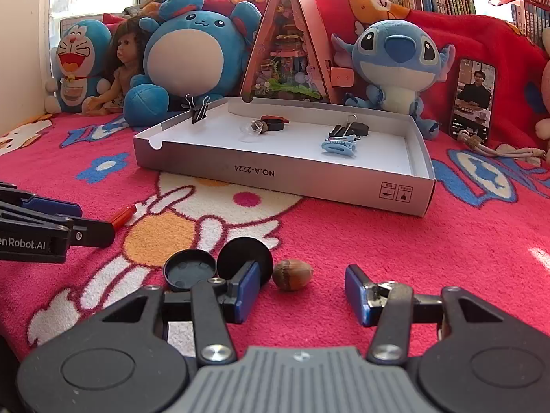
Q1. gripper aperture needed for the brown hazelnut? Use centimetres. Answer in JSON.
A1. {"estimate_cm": 2.3}

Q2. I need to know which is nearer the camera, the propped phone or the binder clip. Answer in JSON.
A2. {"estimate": "binder clip"}

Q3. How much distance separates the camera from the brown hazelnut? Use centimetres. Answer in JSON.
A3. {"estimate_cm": 16.1}

